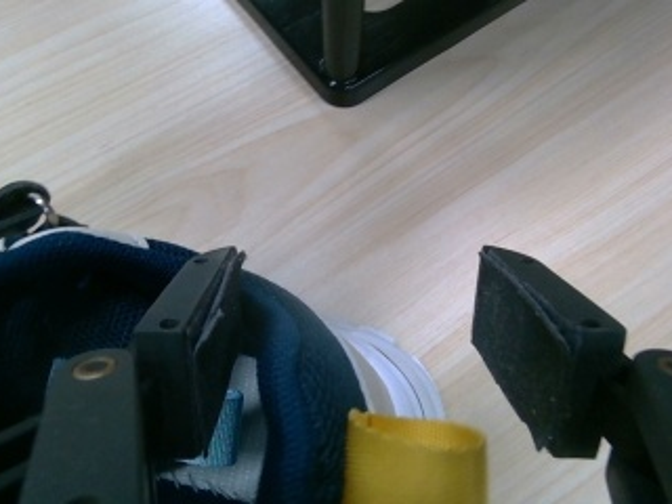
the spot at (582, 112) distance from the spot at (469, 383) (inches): 5.3
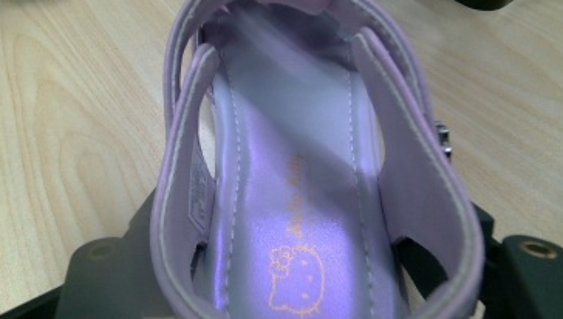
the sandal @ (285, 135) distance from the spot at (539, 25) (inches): 5.5
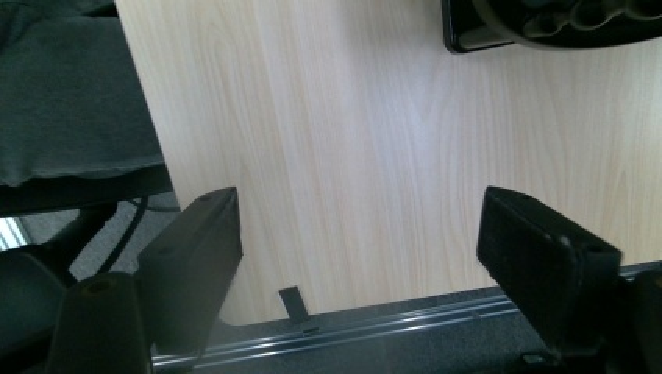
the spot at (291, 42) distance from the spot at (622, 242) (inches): 15.3
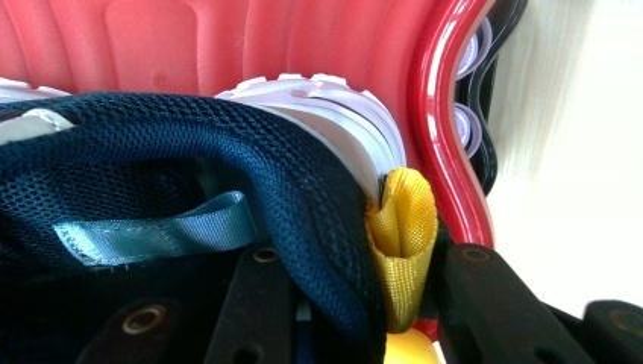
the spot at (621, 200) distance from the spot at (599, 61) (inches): 6.2
